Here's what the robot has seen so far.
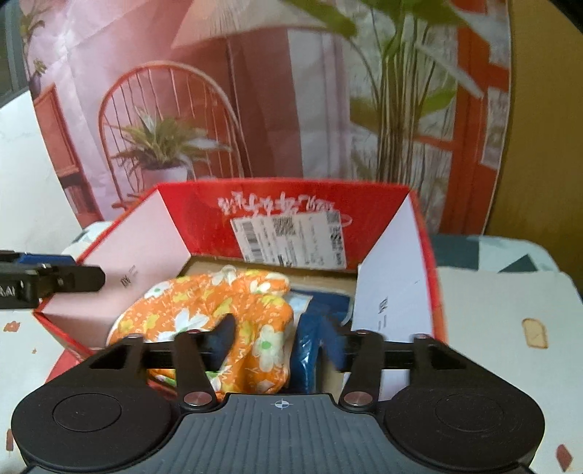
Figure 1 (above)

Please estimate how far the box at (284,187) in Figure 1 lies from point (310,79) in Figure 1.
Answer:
25.4cm
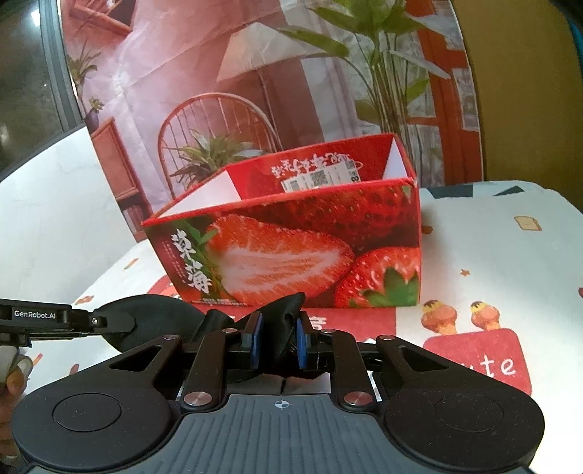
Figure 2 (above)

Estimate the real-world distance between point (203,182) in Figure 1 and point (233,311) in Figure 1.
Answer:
16.1cm
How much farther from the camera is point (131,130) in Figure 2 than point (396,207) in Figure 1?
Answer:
49.7cm
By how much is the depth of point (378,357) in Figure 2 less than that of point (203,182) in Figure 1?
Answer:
21.6cm
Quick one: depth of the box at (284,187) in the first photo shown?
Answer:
27.6cm
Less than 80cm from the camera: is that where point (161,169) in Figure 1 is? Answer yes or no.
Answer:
yes
